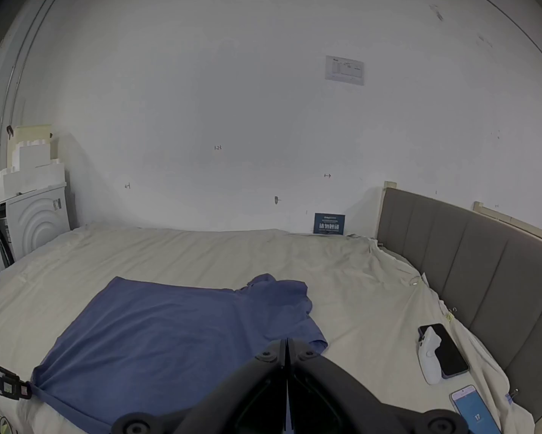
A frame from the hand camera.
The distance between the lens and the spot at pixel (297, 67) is 101.5 cm.
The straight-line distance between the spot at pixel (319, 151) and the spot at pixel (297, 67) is 49.9 cm.
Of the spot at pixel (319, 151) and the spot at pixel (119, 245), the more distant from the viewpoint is the spot at pixel (319, 151).
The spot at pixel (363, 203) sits 115.7 cm from the camera.
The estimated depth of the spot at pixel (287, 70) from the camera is 102.3 cm.
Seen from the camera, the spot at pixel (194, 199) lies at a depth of 121.8 cm.
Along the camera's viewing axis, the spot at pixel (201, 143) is 114.6 cm out.
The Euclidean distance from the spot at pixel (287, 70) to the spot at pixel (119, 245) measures 124.1 cm.
